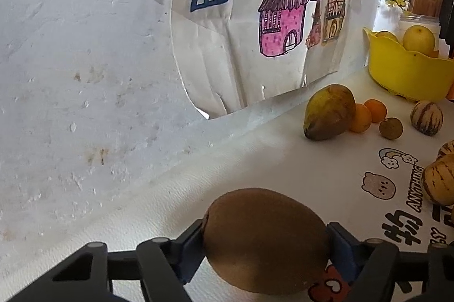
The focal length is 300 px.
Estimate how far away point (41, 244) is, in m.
0.13
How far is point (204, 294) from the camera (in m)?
0.13
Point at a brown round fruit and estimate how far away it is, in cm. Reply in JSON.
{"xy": [392, 128], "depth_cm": 32.6}
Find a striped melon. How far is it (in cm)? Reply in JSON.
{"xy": [425, 114], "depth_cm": 36.3}
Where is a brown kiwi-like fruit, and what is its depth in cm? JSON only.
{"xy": [265, 242], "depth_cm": 11.7}
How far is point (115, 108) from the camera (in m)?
0.15
